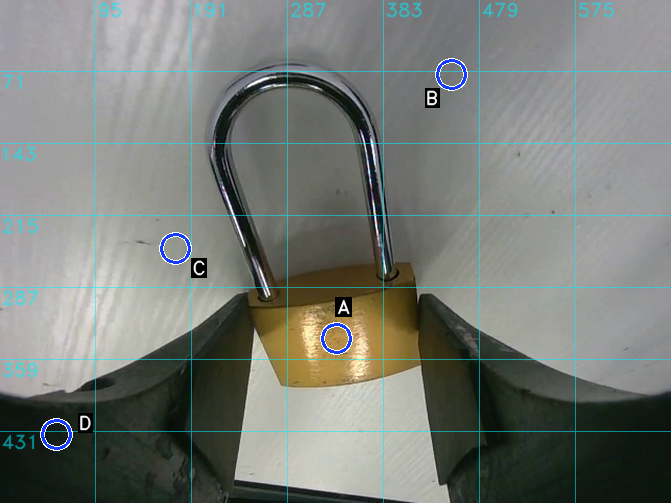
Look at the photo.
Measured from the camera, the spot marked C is 5.4 inches away.
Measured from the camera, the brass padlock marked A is 5.5 inches away.
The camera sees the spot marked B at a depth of 4.4 inches.
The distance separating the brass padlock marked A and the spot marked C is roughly 2.5 inches.
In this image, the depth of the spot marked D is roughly 1.8 inches.
